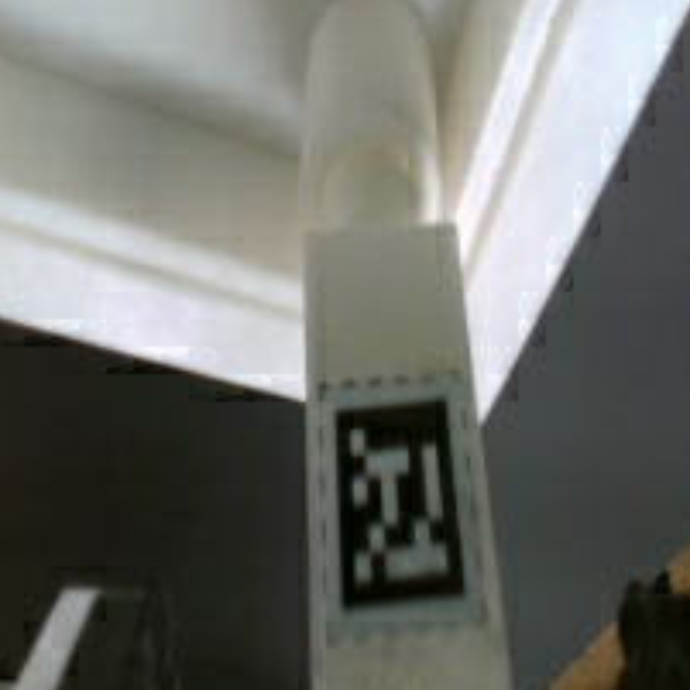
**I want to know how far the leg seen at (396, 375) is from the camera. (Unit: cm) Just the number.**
9.7

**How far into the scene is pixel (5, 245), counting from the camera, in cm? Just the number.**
13.3

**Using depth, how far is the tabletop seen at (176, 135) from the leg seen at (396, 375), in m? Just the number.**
0.079

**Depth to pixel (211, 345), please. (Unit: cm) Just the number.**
14.8

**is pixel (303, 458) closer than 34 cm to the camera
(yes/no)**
yes

